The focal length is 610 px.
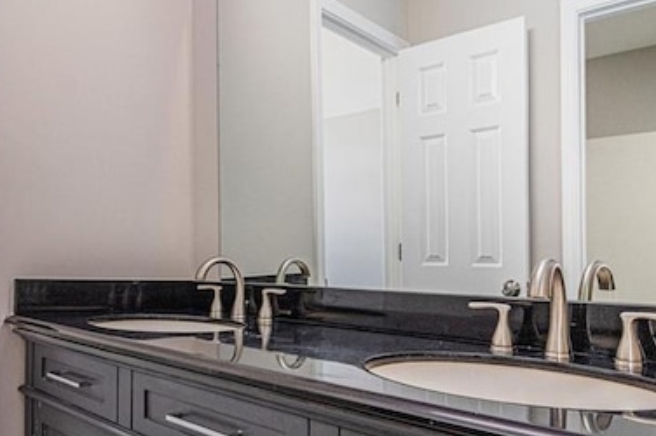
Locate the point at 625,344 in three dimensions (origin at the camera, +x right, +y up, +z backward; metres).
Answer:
(0.50, -0.22, -1.04)

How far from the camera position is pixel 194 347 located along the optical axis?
44.4 inches

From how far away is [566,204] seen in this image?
1290mm

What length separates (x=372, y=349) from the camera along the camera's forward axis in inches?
46.5

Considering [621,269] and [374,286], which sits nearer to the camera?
[621,269]

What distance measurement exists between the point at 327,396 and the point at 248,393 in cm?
19

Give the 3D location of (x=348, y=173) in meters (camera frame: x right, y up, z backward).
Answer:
(0.06, 0.12, -1.73)

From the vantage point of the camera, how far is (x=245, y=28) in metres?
2.06

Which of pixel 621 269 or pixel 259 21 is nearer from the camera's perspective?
pixel 621 269

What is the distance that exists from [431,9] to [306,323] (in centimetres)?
88

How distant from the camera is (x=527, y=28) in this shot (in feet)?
4.54

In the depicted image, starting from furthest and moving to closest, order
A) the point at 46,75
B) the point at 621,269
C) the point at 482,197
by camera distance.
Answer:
the point at 46,75, the point at 482,197, the point at 621,269

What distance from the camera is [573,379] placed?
3.30 feet

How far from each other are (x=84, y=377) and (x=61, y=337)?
4.4 inches

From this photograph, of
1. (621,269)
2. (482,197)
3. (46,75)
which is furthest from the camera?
(46,75)

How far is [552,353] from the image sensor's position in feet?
3.65

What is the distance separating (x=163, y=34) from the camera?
2146 mm

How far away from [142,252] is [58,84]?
0.58 metres

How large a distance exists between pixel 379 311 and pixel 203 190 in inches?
35.8

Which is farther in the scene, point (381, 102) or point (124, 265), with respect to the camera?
point (124, 265)

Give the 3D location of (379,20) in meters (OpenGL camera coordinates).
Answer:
(0.13, 0.52, -1.66)

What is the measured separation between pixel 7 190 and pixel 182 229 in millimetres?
624

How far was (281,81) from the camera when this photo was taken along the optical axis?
6.44 ft
